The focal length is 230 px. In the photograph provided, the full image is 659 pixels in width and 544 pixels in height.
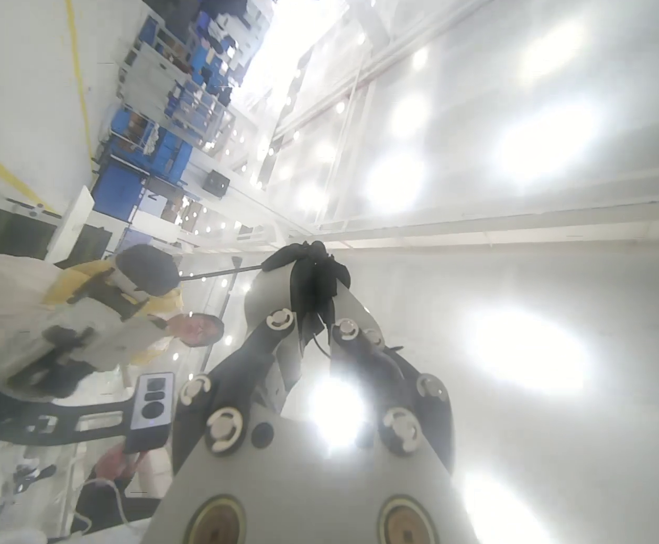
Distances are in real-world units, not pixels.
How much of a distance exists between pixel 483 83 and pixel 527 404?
862.9cm

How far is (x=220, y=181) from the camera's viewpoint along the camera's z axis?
252.68 inches

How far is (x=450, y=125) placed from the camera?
7258 mm

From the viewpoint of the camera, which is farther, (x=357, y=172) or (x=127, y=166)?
(x=357, y=172)

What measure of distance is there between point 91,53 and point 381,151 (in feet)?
25.06

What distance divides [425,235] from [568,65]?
561.5 cm

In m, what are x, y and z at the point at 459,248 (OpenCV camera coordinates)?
(3.379, -0.631, 6.271)

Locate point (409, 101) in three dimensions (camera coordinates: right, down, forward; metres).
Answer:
(2.839, -6.079, 8.399)

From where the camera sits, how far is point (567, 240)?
5124mm

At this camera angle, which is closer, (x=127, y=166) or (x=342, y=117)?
(x=127, y=166)

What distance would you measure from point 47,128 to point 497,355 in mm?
8133

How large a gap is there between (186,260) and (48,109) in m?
9.45

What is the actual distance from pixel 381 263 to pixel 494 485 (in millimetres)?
5418

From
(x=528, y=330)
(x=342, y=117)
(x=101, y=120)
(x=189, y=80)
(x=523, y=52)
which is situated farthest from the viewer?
(x=342, y=117)

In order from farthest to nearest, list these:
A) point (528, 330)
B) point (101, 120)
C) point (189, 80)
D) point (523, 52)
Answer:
1. point (523, 52)
2. point (528, 330)
3. point (189, 80)
4. point (101, 120)

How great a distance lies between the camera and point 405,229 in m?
6.40

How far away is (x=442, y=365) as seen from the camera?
5868mm

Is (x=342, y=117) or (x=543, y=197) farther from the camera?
(x=342, y=117)

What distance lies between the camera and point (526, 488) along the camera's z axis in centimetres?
473.5

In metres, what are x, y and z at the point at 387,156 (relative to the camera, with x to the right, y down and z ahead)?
(1.998, -4.020, 8.156)

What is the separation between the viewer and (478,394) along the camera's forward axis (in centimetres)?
541.7

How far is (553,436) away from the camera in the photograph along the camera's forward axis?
4.74 metres

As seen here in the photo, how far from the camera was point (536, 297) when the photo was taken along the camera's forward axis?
533.4cm
